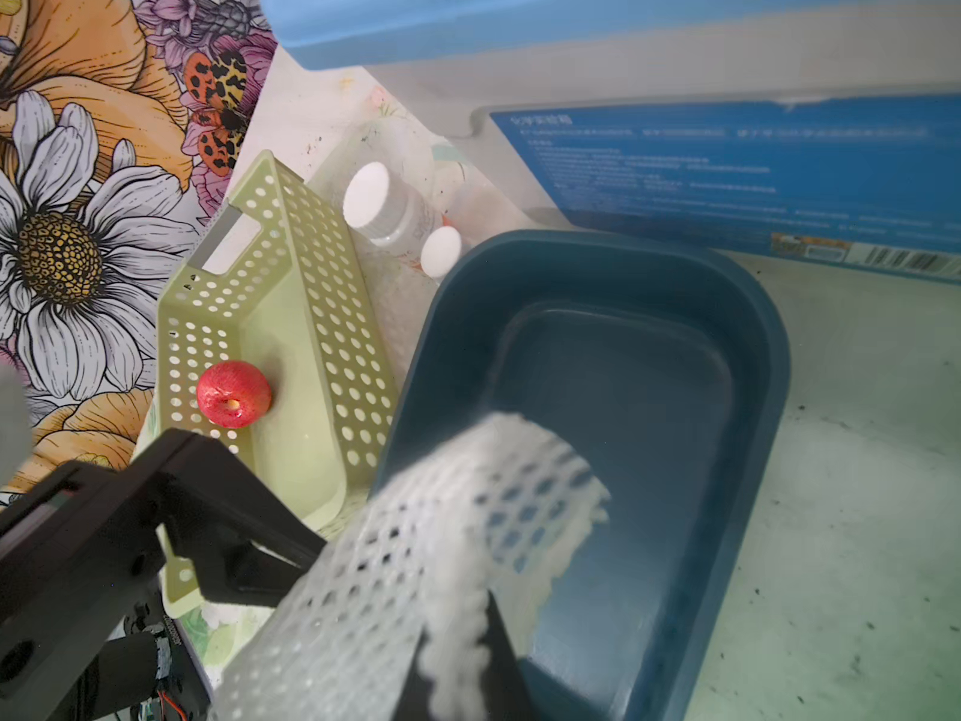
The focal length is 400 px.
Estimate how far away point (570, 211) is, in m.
0.22
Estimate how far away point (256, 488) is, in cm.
14.6
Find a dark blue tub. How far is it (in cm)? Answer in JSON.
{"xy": [614, 387], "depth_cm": 23.0}
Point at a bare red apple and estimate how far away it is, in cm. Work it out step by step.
Pixel: (232, 393)
Edge pixels: (212, 366), (253, 422)
Size in pixels = √((253 − 212)² + (422 − 366)²) = 69 px
True size ≈ 6.1 cm
Distance from the camera = focal length × true size / size in pixels = 400 × 6.1 / 69 = 35.4 cm
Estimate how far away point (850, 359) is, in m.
0.18
